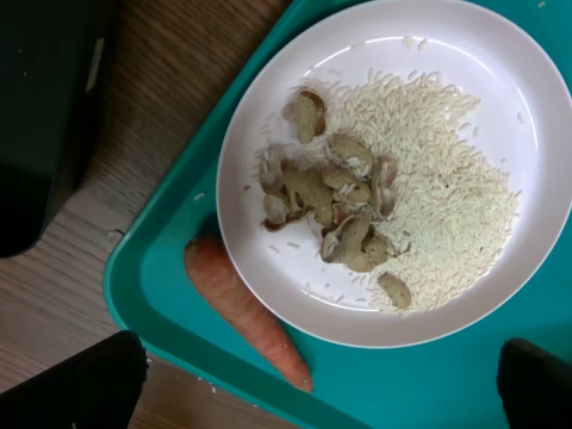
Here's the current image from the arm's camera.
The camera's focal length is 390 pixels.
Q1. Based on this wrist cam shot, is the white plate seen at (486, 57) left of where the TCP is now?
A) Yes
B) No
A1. B

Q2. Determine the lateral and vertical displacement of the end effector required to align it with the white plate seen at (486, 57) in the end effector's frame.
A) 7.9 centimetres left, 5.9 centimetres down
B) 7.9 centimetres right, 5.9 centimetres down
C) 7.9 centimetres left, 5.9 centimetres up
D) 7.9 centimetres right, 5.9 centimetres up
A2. D

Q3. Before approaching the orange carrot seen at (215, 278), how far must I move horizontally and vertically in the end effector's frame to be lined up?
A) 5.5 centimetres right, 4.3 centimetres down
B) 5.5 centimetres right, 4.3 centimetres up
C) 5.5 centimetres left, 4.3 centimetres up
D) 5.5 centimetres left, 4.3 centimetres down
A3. D

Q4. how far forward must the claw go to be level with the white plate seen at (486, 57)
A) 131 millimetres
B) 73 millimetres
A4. A

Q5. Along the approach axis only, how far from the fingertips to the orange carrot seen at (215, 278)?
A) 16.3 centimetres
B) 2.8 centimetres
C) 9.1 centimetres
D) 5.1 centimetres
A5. C

